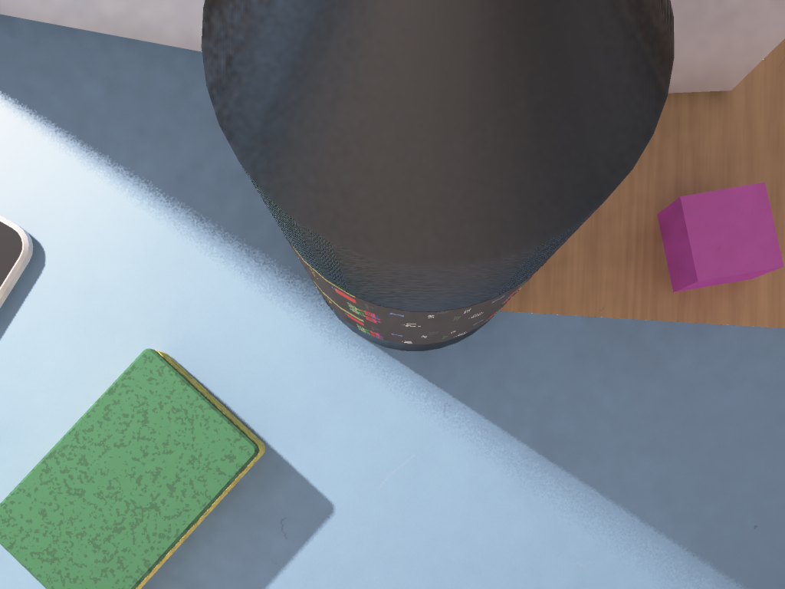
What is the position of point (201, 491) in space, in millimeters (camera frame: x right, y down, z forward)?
(-74, 76, 374)

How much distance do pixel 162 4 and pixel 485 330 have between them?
18.3 cm

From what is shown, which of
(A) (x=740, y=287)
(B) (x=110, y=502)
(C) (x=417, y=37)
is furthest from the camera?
(A) (x=740, y=287)

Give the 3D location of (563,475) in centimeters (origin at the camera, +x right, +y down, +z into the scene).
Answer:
(7.0, 7.5, 40.0)

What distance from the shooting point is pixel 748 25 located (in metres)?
0.345

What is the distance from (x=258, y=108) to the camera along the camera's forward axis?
0.539ft

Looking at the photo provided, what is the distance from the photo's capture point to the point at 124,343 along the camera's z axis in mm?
407

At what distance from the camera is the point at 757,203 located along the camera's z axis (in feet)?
1.242

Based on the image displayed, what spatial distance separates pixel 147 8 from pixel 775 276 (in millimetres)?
280

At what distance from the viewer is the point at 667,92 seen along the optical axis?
17.8 centimetres

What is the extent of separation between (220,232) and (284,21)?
10.68 inches

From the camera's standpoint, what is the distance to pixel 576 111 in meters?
0.153

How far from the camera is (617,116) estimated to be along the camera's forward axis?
163mm

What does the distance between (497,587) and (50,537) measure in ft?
0.580

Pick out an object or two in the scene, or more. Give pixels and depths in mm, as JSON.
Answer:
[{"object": "cube", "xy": [720, 237], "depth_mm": 377}]

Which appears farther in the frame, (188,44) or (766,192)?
(188,44)

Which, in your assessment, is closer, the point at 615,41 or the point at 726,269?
the point at 615,41

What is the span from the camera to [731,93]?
41.9 centimetres
